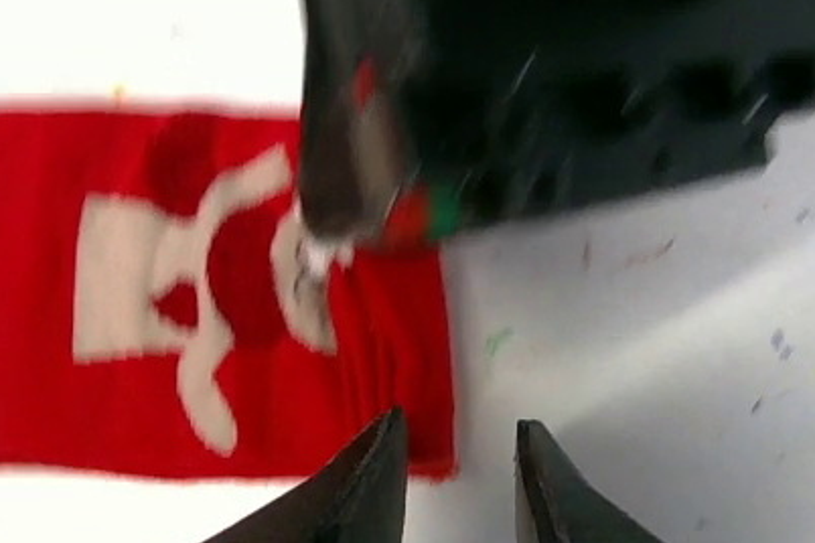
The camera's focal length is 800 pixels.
**8.5 cm forward along the gripper axis — would that still leave it short of the red fabric sock at (63, 296)?
[1] No [2] Yes**
1

**Give the lateral move that would center the gripper on the red fabric sock at (63, 296).
[1] right by 9 cm [2] left by 9 cm**
2

